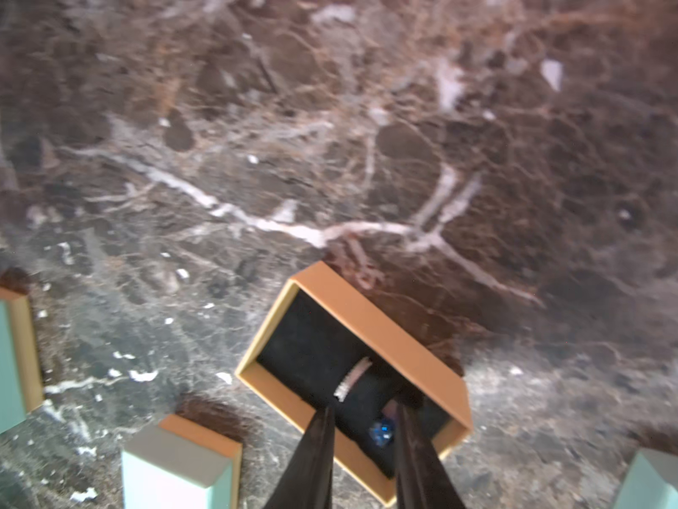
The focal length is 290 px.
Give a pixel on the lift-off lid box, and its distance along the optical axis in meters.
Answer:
[398,339], 0.105 meters

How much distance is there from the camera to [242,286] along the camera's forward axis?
140mm

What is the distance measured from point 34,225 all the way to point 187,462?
0.15 m

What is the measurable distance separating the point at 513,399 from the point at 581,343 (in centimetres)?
3.2

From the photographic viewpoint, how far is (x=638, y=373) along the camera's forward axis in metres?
0.09

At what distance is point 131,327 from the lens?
17.0 centimetres

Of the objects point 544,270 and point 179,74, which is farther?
point 179,74

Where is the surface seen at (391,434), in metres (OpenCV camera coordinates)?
(0.020, 0.063, 0.104)

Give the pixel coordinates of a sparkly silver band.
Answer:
(351, 379)

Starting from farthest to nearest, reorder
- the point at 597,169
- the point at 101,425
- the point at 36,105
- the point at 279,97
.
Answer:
the point at 101,425, the point at 36,105, the point at 279,97, the point at 597,169

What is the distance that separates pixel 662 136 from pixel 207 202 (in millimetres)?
167

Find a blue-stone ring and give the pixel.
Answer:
[382,431]

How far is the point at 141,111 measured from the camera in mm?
138

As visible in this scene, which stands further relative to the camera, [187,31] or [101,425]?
[101,425]

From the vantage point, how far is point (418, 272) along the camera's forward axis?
0.363 ft

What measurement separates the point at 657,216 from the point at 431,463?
0.10 metres

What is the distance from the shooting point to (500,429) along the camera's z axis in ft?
0.37

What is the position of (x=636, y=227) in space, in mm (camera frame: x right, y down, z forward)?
(96, -8, 85)

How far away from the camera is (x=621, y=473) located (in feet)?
0.33

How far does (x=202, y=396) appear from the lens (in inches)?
6.44
